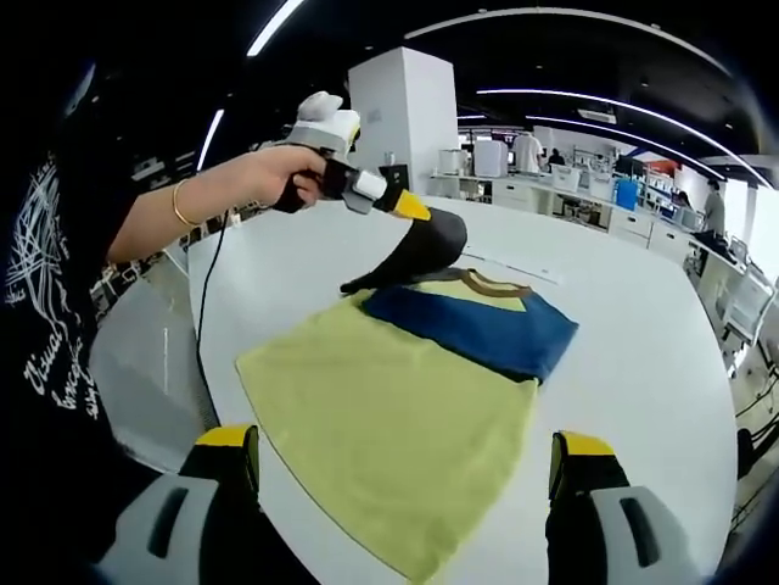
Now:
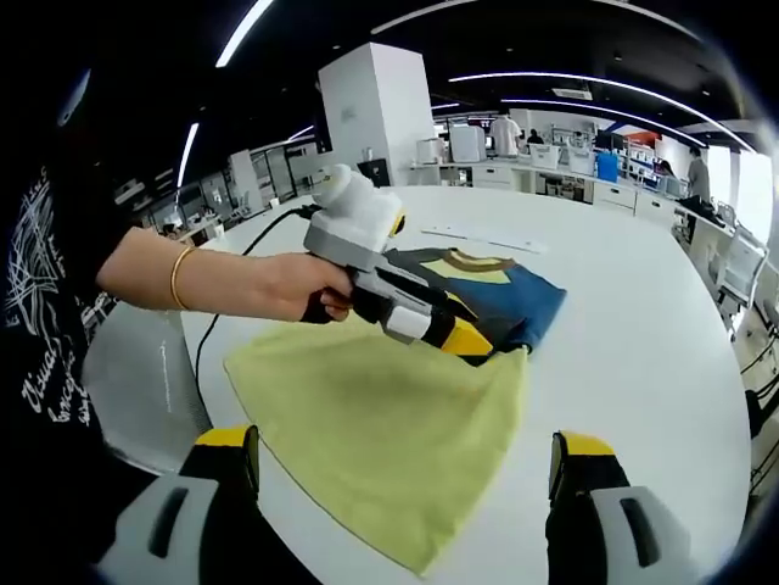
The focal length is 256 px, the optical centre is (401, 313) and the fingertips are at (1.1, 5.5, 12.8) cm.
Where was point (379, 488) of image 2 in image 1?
[385, 500]
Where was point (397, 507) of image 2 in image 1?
[401, 520]
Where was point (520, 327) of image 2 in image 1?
[532, 358]
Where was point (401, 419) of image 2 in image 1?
[410, 435]
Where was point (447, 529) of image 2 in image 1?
[449, 545]
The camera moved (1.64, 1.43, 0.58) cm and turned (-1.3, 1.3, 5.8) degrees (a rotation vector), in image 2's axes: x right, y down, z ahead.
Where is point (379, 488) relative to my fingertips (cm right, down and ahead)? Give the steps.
Same point in image 1: (385, 500)
Lens distortion: too large to triangulate
Depth by eye ~ 16.6 cm
Right of the camera ~ -1.8 cm
Down from the camera ~ 13.6 cm
From the fingertips = (right, down, depth) - fingertips = (-1.8, 13.6, 16.6) - (1.1, 5.5, 12.8) = (-2.9, 8.1, 3.8) cm
Would the fingertips close on that exact spot? no
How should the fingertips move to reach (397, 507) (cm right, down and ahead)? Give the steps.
Same point in image 1: (401, 520)
Lens distortion: too large to triangulate
Depth by eye ~ 15.1 cm
Right of the camera ~ -0.3 cm
Down from the camera ~ 14.5 cm
From the fingertips = (right, down, depth) - fingertips = (-0.3, 14.5, 15.1) - (1.1, 5.5, 12.8) = (-1.4, 9.0, 2.3) cm
Would the fingertips close on that exact spot? no
